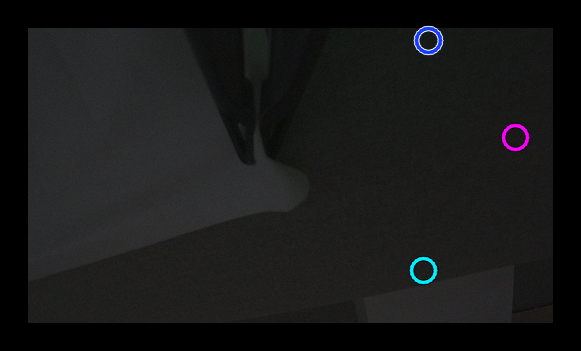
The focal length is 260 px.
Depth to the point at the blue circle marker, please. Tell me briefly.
Around 0.101 metres.
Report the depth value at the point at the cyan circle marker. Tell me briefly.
0.137 metres from the camera.
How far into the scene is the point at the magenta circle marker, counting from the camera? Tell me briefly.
It's roughly 0.115 metres from the lens.
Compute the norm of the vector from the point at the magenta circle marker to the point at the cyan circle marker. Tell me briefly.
Around 0.074 metres.
